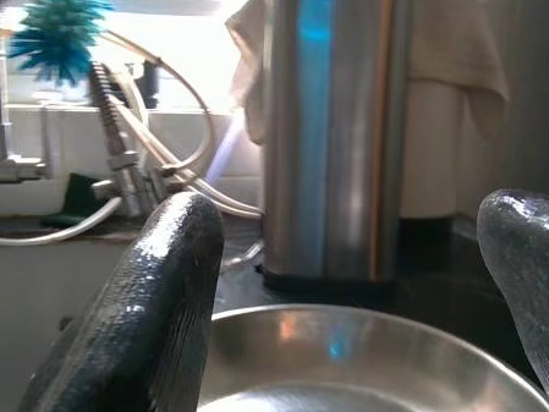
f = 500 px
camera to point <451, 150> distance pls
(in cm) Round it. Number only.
50
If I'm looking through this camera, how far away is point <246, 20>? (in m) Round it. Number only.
0.47
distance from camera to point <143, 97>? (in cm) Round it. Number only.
60
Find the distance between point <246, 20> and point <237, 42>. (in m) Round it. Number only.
0.03
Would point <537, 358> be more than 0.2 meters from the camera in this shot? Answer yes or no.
no
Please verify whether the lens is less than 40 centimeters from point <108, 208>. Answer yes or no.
no
